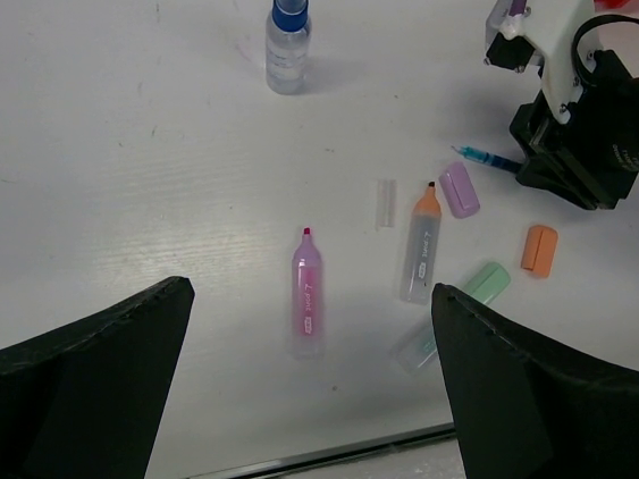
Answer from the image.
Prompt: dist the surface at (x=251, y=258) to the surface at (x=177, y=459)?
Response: 6.4 inches.

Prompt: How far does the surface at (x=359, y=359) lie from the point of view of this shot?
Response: 14.2 inches.

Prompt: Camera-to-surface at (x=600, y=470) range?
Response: 2.4 inches.

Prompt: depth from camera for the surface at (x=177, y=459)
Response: 13.3 inches.

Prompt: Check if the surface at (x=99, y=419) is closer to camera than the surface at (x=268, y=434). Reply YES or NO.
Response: YES.

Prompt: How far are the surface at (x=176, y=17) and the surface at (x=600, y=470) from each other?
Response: 16.2 inches.

